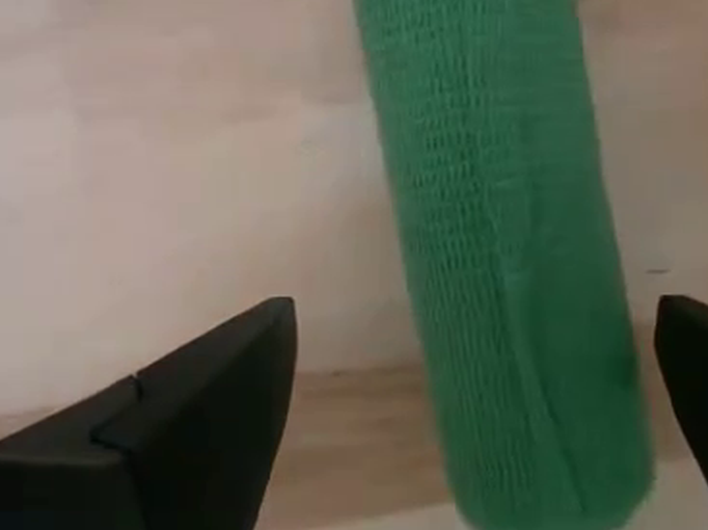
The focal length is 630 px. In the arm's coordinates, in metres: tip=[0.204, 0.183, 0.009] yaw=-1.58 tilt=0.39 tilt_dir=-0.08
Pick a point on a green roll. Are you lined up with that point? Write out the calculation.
Green roll: pixel (506, 211)
Spot straight below the gripper: (486, 325)
Gap right in the picture: about 0.002 m
Gap up in the picture: about 0.020 m
Picture right, in the arm's axes = (cos(yaw), sin(yaw)) = (cos(-1.58), sin(-1.58)) = (-0.009, -1.000)
Picture up, in the arm's axes = (-sin(yaw), cos(yaw)) = (1.000, -0.009)
Move = gap right * picture right + gap up * picture up = 0.002 * (-0.009, -1.000) + 0.020 * (1.000, -0.009) = (0.020, -0.002) m
Goal = tip + move = (0.204, 0.183) + (0.020, -0.002) = (0.224, 0.181) m
Distance to move = sqrt(0.020^2 + (-0.002)^2) = 0.02010 m
Lined up (within 0.02 m)? 0.02010 >= 0.02, so no
